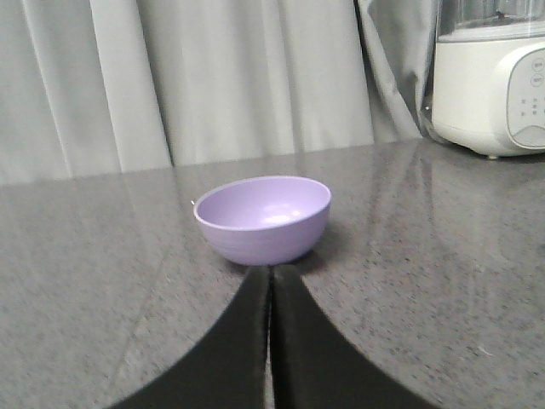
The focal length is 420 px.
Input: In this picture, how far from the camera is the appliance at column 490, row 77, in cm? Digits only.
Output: 57.6
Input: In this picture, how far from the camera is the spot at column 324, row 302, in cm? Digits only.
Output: 34.6
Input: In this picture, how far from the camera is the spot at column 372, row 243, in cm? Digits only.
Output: 42.9
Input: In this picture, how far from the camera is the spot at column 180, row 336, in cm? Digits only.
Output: 32.6
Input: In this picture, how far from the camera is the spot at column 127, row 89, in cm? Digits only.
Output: 74.0
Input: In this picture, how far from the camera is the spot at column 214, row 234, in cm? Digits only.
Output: 37.5
